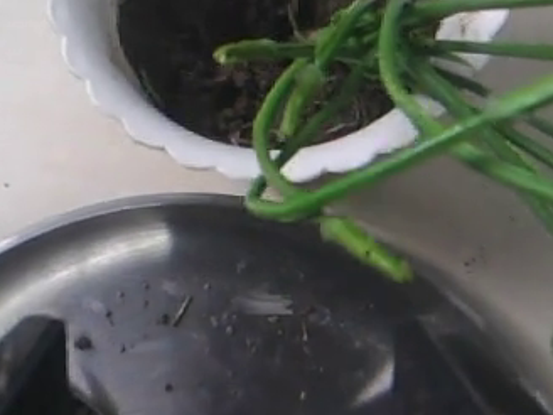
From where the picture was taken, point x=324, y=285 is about 26.6 centimeters away.
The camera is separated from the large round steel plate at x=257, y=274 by 26.8 centimeters.
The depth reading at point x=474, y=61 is 20.6 centimeters.
